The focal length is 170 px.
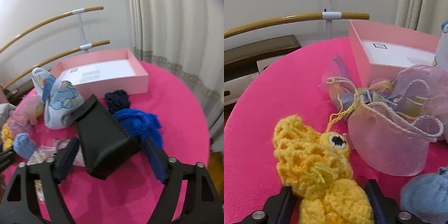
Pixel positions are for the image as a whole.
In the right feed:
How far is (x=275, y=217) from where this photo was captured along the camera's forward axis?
6.9 centimetres

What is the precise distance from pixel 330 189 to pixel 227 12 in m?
1.44

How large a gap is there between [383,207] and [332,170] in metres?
0.04

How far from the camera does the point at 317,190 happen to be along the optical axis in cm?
9.0

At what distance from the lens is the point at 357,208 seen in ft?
0.26

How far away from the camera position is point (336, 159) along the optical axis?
0.10 metres

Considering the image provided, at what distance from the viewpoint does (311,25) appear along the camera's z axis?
115.0cm

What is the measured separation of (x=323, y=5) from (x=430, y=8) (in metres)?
0.87

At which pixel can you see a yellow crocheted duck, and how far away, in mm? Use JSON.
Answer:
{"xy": [324, 181], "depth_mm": 91}

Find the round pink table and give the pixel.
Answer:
[263,100]

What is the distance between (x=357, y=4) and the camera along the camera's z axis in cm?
109.8

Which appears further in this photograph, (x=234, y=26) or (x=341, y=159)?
(x=234, y=26)

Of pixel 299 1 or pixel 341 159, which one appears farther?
pixel 299 1

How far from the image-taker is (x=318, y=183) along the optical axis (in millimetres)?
90

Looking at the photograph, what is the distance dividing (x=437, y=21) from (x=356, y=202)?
5.380 ft

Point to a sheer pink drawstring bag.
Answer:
(395, 134)

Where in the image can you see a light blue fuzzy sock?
(439, 191)

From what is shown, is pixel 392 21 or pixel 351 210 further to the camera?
pixel 392 21

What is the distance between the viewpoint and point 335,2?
1.07m

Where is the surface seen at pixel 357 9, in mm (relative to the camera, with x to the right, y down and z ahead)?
(162, -768, 1120)

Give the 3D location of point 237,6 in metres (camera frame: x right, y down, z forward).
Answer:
(-0.696, -0.819, 0.952)
